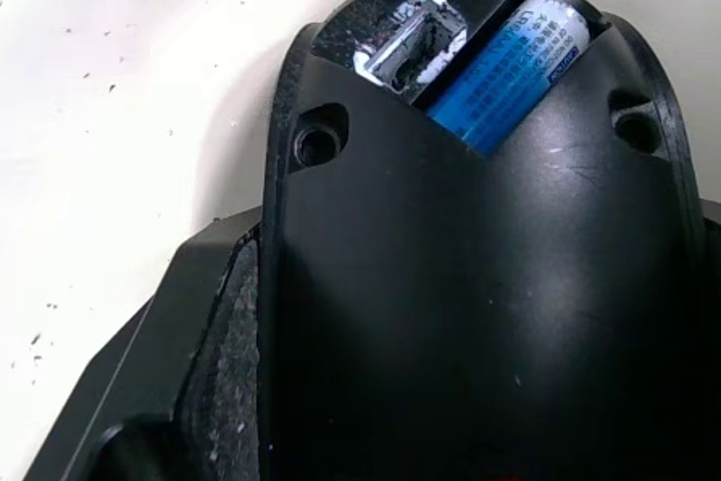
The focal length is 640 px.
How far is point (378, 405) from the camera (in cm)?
7.3
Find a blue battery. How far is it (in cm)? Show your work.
Location: (542, 39)
Edge pixels: (486, 48), (541, 97)
Size in the image = sqrt((541 - 486)^2 + (97 - 48)^2) = 74 px
True size ≈ 1.0 cm
Distance from the camera = focal length * true size / size in the image = 640 * 1.0 / 74 = 8.6 cm
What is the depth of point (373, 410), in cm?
7.3
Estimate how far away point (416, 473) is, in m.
0.071
